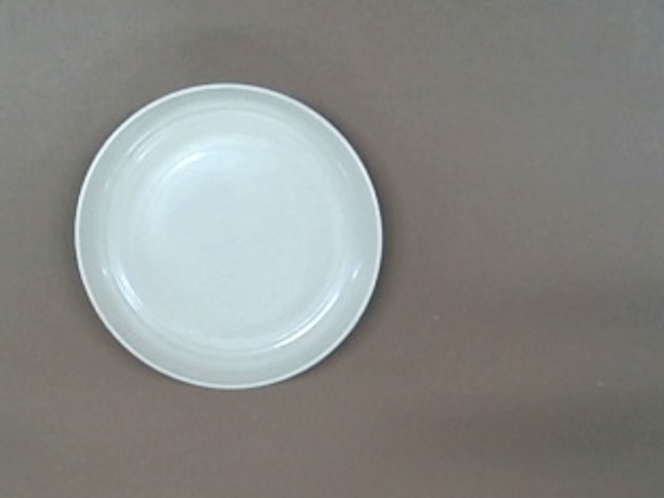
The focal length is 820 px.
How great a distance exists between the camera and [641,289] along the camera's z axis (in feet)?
1.874

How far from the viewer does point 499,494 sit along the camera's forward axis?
589mm

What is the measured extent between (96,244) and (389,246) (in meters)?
0.195

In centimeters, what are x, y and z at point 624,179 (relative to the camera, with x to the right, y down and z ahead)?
(19.3, -4.5, 56.1)

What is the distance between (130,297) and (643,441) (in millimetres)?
376

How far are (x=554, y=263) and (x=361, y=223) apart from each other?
13.7cm

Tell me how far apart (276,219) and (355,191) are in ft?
0.183

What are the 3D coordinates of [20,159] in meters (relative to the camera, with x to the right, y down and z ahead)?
(-0.209, -0.059, 0.546)

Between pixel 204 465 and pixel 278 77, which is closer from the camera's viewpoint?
pixel 278 77

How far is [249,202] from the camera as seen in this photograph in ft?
1.803

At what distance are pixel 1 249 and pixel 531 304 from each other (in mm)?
366

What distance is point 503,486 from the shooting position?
1.929 ft

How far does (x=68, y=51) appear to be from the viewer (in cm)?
53.8

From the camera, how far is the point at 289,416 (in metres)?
0.576

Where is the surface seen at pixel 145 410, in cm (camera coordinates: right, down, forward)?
(-13.3, 11.5, 57.3)

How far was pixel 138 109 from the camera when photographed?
54.4 cm

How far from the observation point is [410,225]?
561 millimetres

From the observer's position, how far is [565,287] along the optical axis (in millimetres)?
569

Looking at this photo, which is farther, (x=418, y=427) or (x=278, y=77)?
(x=418, y=427)

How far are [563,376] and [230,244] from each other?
249 mm
